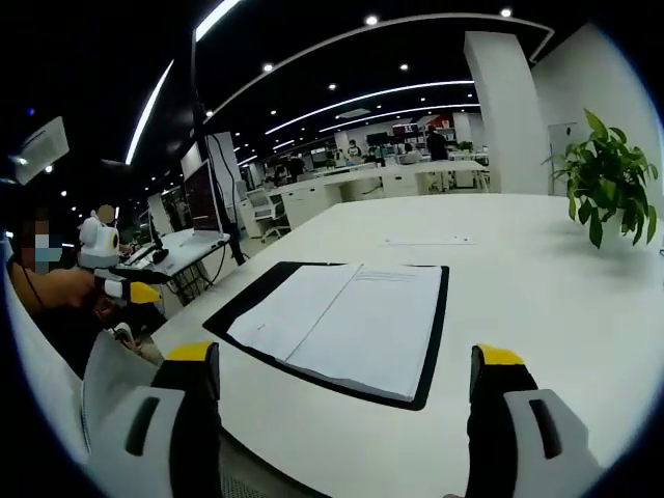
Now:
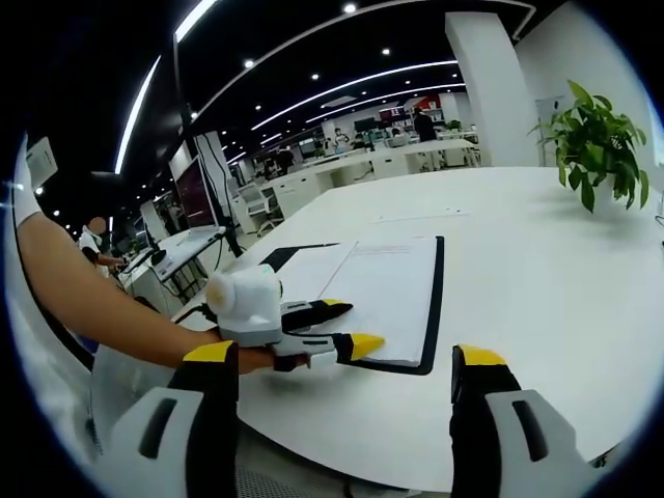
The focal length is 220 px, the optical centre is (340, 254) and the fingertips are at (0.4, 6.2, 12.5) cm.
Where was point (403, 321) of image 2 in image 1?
[400, 353]
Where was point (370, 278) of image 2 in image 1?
[372, 305]
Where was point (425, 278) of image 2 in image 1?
[427, 310]
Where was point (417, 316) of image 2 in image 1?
[415, 350]
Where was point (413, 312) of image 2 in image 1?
[411, 345]
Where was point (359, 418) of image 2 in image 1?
[345, 442]
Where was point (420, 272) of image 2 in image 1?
[422, 303]
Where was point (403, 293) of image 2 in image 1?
[403, 324]
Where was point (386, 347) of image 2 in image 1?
[380, 379]
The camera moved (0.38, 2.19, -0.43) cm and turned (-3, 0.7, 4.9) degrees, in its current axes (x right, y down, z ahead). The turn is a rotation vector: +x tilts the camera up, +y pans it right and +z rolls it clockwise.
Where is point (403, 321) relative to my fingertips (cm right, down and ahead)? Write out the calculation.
Match in image 1: (400, 353)
Lens distortion: too large to triangulate
Depth by eye ≈ 27.1 cm
Right of the camera ≈ 8.2 cm
Down from the camera ≈ 8.8 cm
From the fingertips = (right, down, depth) − fingertips = (8.2, 8.8, 27.1) − (0.4, 6.2, 12.5) = (7.8, 2.6, 14.6) cm
Between the fingers? no
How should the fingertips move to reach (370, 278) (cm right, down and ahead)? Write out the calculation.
Match in image 1: (372, 305)
Lens distortion: too large to triangulate
Depth by eye ≈ 37.6 cm
Right of the camera = (x − centre x) × depth / focal length = (370 − 340) × 37.6 / 220 = 5.1 cm
Down from the camera = (y − centre y) × depth / focal length = (278 − 254) × 37.6 / 220 = 4.1 cm
From the fingertips = (right, down, depth) − fingertips = (5.1, 4.1, 37.6) − (0.4, 6.2, 12.5) = (4.7, -2.1, 25.1) cm
Between the fingers? no
